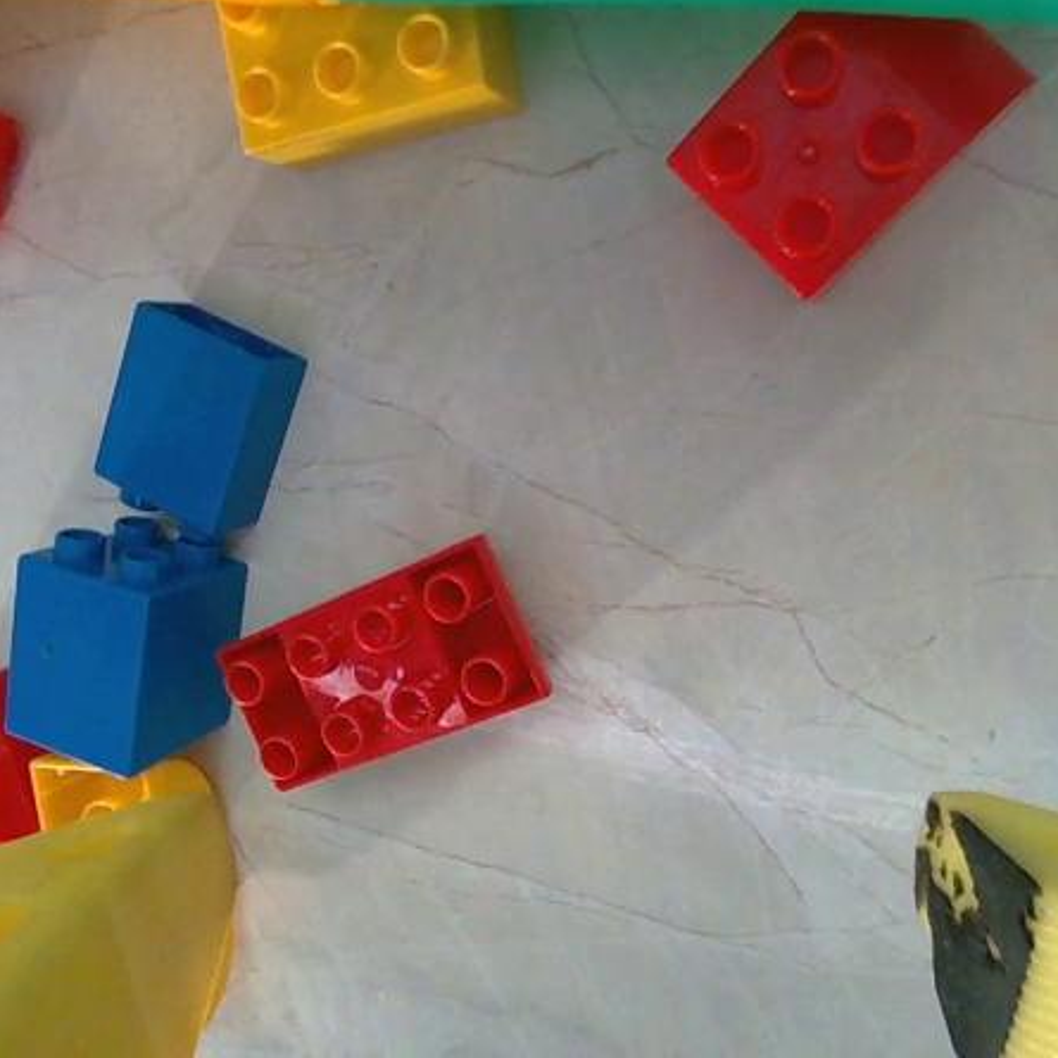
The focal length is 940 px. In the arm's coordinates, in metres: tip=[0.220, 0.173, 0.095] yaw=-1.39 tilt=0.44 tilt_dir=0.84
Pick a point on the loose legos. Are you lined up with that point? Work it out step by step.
Loose legos: pixel (386, 662)
Where the gripper would land: (699, 626)
Gap right in the picture ≈ -0.056 m
Gap up in the picture ≈ -0.006 m
Picture right, in the arm's axes = (cos(yaw), sin(yaw)) = (cos(-1.39), sin(-1.39)) = (0.180, -0.984)
Picture up, in the arm's axes = (-sin(yaw), cos(yaw)) = (0.984, 0.180)
Move = gap right × picture right + gap up × picture up = -0.056 × (0.180, -0.984) + (-0.006) × (0.984, 0.180) = (-0.016, 0.054) m
New position = tip + move = (0.220, 0.173) + (-0.016, 0.054) = (0.204, 0.227) m
Length of the move = √((-0.016)² + 0.054²) = 0.056 m
Lined up (within 0.02 m)? 0.056 ≥ 0.02, so no
